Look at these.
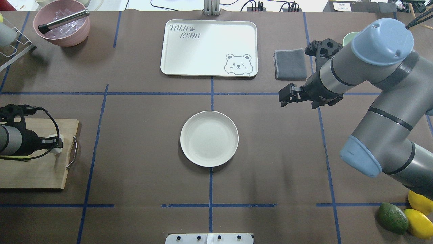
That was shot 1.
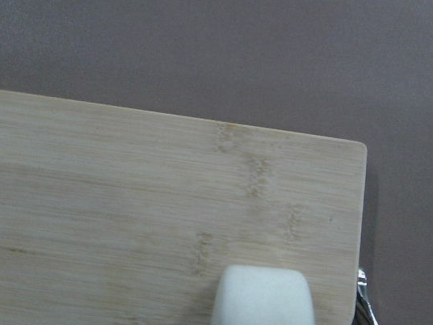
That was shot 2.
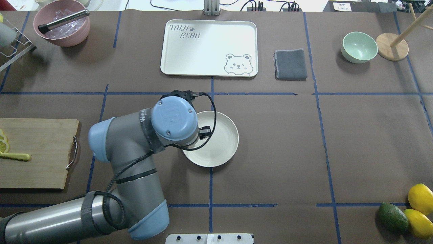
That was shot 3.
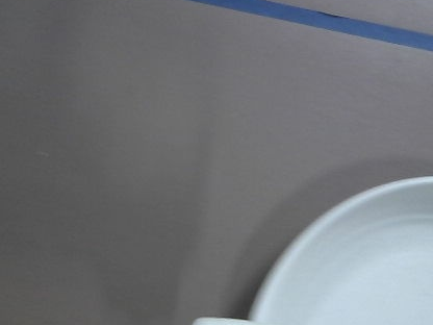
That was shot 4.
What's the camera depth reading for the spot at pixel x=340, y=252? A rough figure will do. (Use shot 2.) 17 centimetres, roughly.
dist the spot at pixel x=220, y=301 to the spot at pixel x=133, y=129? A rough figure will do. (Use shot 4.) Looks like 11 centimetres.
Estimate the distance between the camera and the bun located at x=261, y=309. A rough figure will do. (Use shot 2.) It's 14 centimetres away.
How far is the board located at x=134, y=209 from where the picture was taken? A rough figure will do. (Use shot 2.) About 17 centimetres from the camera.
